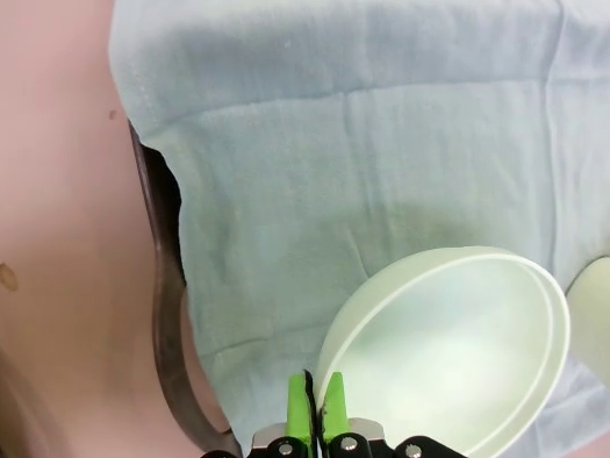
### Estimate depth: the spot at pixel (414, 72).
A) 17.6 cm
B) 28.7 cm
A) 17.6 cm

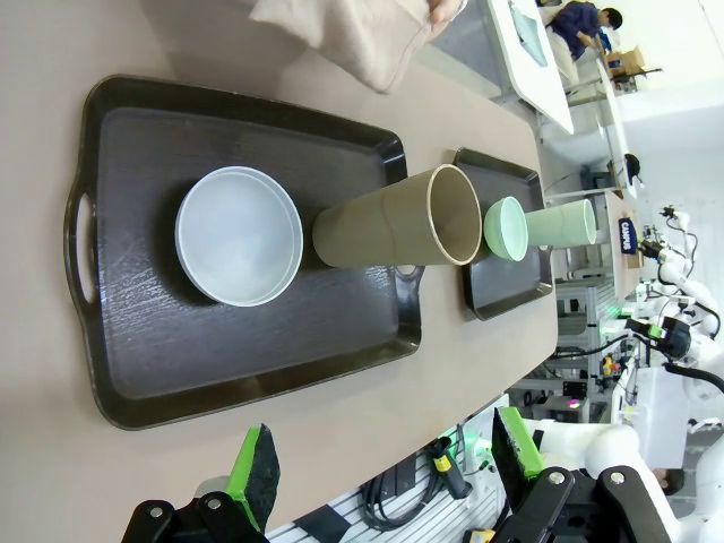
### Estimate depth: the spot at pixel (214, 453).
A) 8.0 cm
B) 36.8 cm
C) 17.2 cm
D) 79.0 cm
B) 36.8 cm

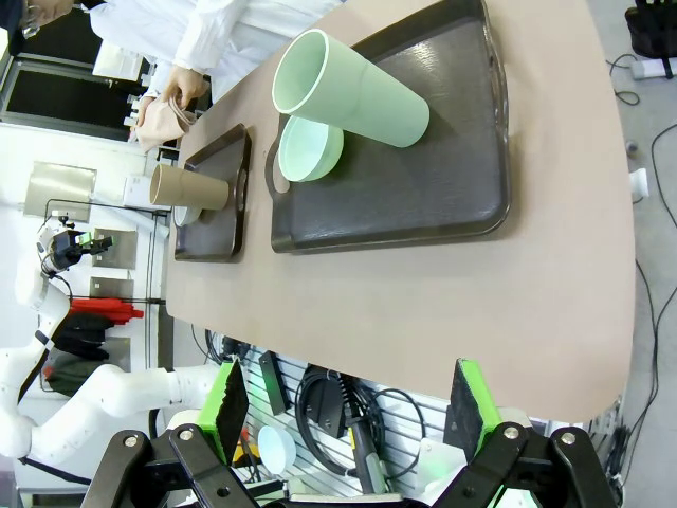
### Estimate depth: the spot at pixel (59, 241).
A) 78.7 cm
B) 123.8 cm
A) 78.7 cm

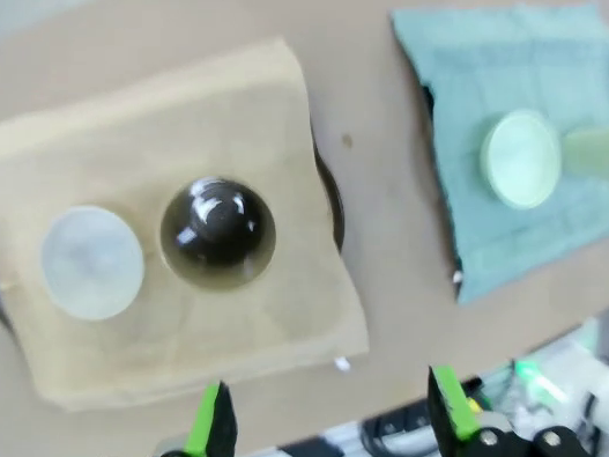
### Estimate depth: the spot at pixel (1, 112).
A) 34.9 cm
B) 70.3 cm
A) 34.9 cm

